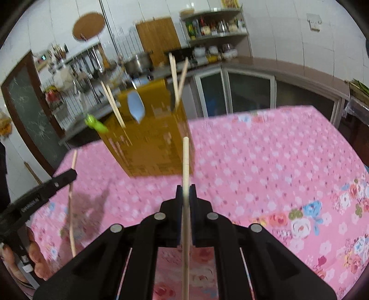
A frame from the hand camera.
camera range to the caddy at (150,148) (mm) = 235
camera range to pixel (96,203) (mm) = 263
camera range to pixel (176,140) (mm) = 220
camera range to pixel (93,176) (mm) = 336
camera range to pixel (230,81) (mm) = 1154
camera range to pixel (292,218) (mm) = 149
